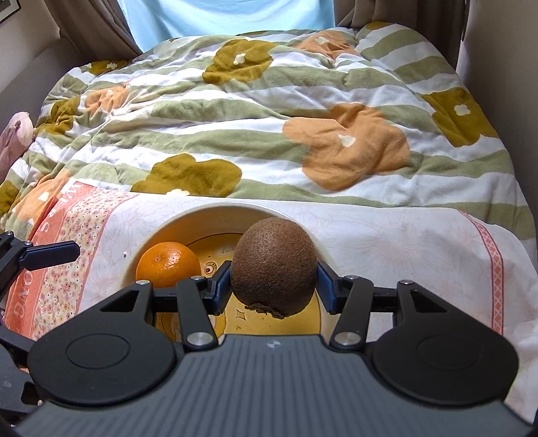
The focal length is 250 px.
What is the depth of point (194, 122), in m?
0.65
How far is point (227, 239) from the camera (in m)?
0.23
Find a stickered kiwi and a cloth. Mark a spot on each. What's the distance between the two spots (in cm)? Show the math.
Stickered kiwi: at (275, 258), depth ≈ 11.8 cm
Cloth: at (154, 22), depth ≈ 104.3 cm
Offset across the image ≈ 130.0 cm
Depth offset = 104.3 - 11.8 = 92.5 cm
Total distance = √(offset across the image² + depth offset²) = √(130.0² + 92.5²) = 159.6 cm
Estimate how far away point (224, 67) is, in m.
0.73
